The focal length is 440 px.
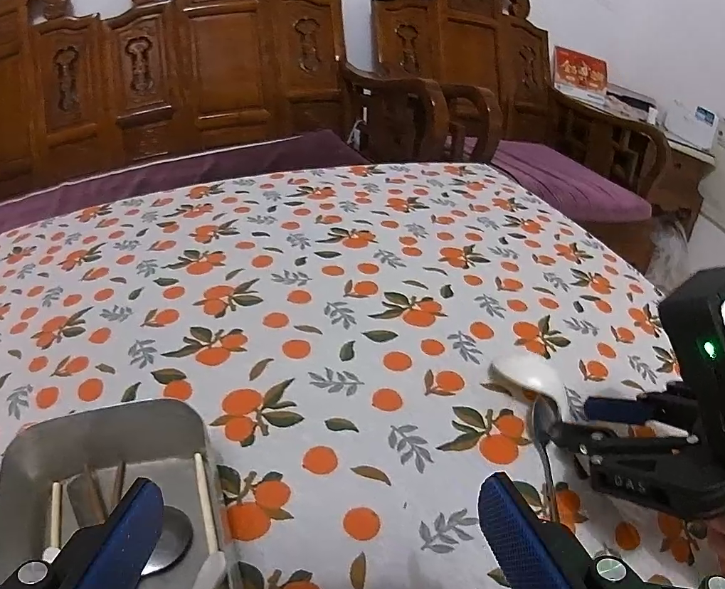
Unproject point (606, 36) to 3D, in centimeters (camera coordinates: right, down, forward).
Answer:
(105.9, -115.0, 143.0)

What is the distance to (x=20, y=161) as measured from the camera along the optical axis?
943mm

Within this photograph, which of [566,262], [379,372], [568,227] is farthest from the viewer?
[568,227]

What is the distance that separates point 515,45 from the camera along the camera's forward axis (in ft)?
4.435

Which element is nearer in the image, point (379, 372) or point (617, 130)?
point (379, 372)

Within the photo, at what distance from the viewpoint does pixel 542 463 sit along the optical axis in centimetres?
25.8

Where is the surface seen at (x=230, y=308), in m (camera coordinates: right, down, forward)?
(-0.114, 0.011, 0.369)

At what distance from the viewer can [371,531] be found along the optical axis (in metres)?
0.214

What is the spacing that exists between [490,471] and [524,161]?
111.1 cm

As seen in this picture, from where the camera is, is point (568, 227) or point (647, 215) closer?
point (568, 227)

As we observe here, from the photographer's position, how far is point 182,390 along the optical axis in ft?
0.941

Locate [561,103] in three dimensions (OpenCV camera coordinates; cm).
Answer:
(73.6, -72.7, 139.6)

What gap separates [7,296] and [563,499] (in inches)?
22.04

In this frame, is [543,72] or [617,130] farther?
[543,72]

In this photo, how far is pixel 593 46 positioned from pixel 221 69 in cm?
145.0

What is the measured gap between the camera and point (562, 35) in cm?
138.5

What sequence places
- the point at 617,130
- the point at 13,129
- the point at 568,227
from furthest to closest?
1. the point at 617,130
2. the point at 13,129
3. the point at 568,227

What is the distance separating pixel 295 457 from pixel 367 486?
48mm

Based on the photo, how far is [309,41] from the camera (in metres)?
1.150

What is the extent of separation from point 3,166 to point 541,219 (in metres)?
1.359

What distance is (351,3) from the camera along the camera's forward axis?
117.0cm

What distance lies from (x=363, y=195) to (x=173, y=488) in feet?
1.516

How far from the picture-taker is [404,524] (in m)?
0.219
